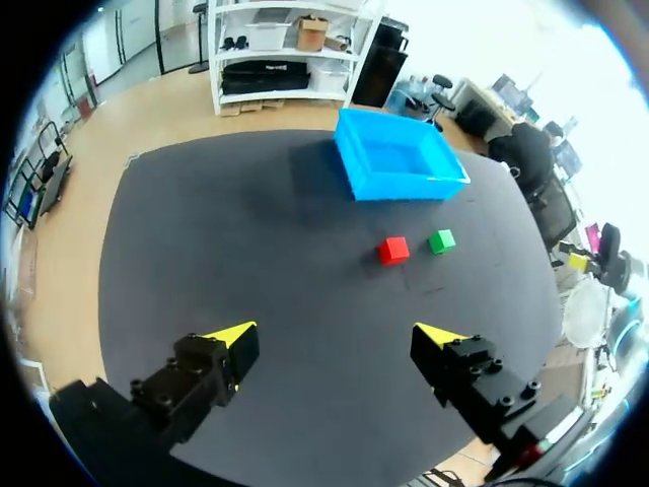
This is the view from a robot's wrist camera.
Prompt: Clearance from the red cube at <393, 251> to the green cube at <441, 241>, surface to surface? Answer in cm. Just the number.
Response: 6.7

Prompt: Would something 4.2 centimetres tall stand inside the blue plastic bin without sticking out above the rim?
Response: yes

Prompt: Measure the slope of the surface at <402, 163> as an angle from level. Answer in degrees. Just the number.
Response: 2

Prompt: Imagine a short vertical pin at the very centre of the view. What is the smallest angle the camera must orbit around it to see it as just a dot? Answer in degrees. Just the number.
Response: 26

